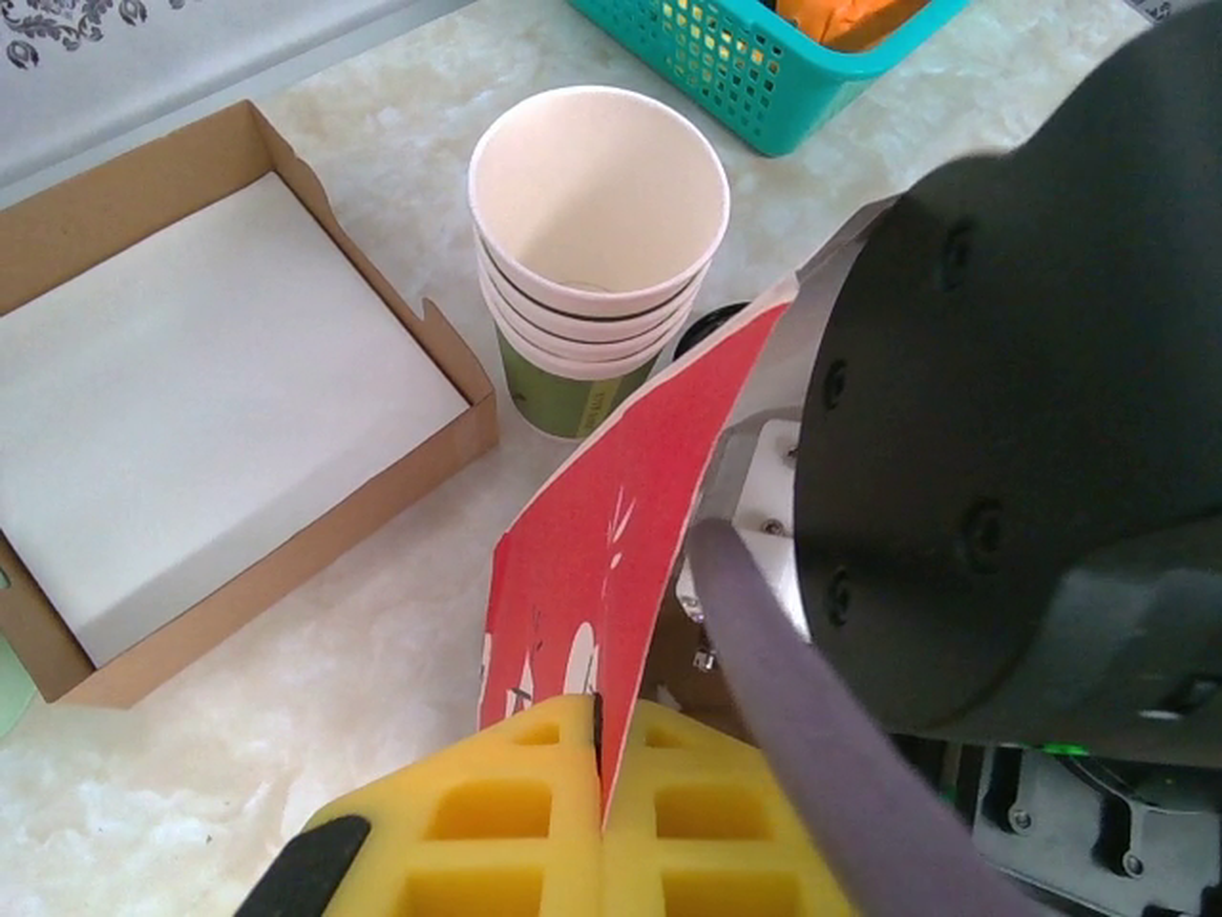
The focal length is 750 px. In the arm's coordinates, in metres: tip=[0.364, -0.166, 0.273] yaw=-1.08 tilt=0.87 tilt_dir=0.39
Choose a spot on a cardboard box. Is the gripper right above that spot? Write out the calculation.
Cardboard box: pixel (83, 220)
Spot straight below the gripper: (604, 739)
Gap right in the image ≈ -0.231 m
Gap up in the image ≈ 0.246 m
Image right, in the arm's axes = (cos(yaw), sin(yaw)) = (cos(-1.08), sin(-1.08)) = (0.471, -0.882)
Image up, in the arm's axes = (-sin(yaw), cos(yaw)) = (0.882, 0.471)
Move = gap right × image right + gap up × image up = -0.231 × (0.471, -0.882) + 0.246 × (0.882, 0.471) = (0.108, 0.320) m
Goal = tip + move = (0.364, -0.166) + (0.108, 0.320) = (0.472, 0.154) m
Distance to move = √(0.108² + 0.320²) = 0.338 m
Lined up (within 0.02 m)? 0.338 ≥ 0.02, so no
